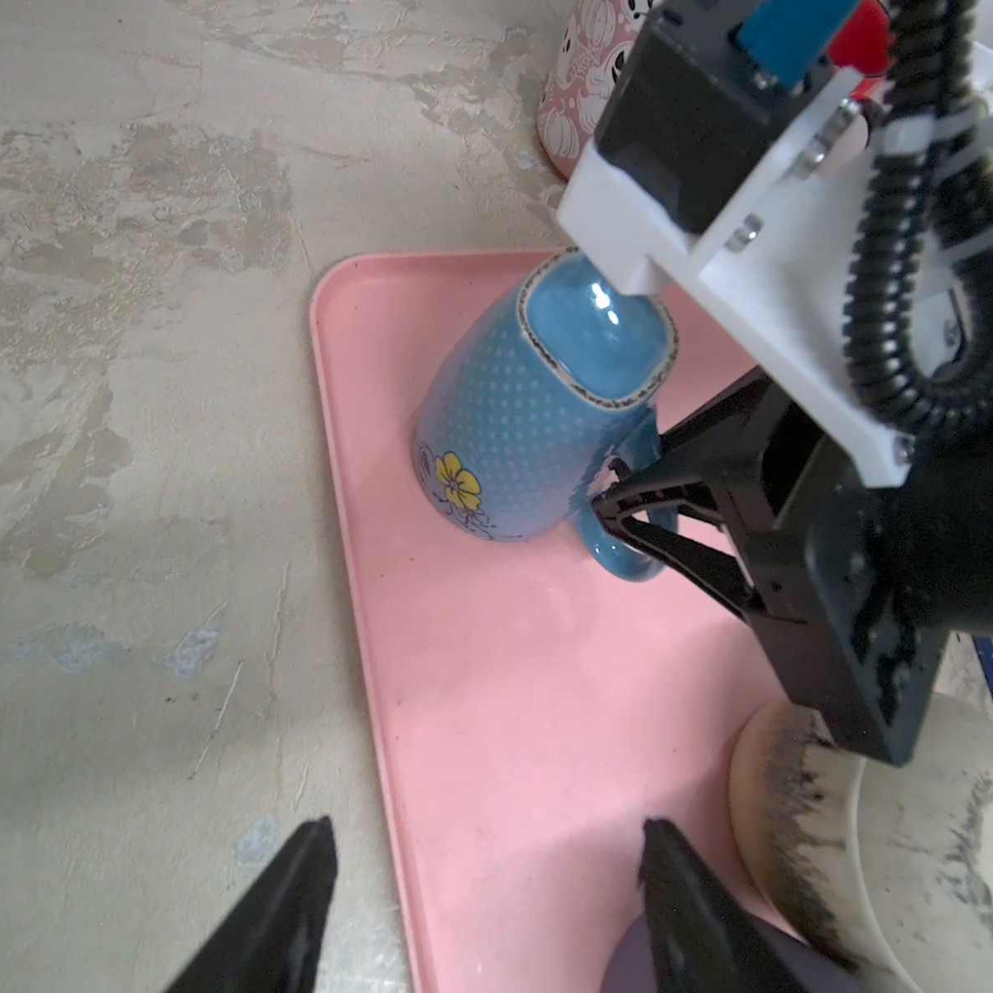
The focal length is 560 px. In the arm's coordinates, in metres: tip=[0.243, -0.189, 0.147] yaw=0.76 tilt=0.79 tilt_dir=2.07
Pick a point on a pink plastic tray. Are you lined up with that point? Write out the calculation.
Pink plastic tray: pixel (567, 691)
Where the gripper would land if it went straight down: (399, 719)
Error right in the picture: about 0.073 m
Error up in the picture: about 0.008 m
Picture right, in the arm's axes = (cos(yaw), sin(yaw)) = (cos(0.76), sin(0.76)) = (0.725, 0.689)
Picture up, in the arm's axes = (-sin(yaw), cos(yaw)) = (-0.689, 0.725)
Move = error right * picture right + error up * picture up = 0.073 * (0.725, 0.689) + 0.008 * (-0.689, 0.725) = (0.047, 0.056) m
Target = tip + move = (0.243, -0.189) + (0.047, 0.056) = (0.290, -0.133) m
Distance to move = sqrt(0.047^2 + 0.056^2) = 0.073 m
Lined up (within 0.02 m)? 0.073 >= 0.02, so no
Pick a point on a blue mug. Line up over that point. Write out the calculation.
Blue mug: pixel (556, 370)
Where the gripper would land if it went straight down: (399, 719)
Error right in the picture: about 0.032 m
Error up in the picture: about 0.098 m
Picture right, in the arm's axes = (cos(yaw), sin(yaw)) = (cos(0.76), sin(0.76)) = (0.725, 0.689)
Picture up, in the arm's axes = (-sin(yaw), cos(yaw)) = (-0.689, 0.725)
Move = error right * picture right + error up * picture up = 0.032 * (0.725, 0.689) + 0.098 * (-0.689, 0.725) = (-0.044, 0.093) m
Target = tip + move = (0.243, -0.189) + (-0.044, 0.093) = (0.199, -0.096) m
Distance to move = sqrt((-0.044)^2 + 0.093^2) = 0.103 m
Lined up before the move (within 0.02 m)? 0.103 >= 0.02, so no
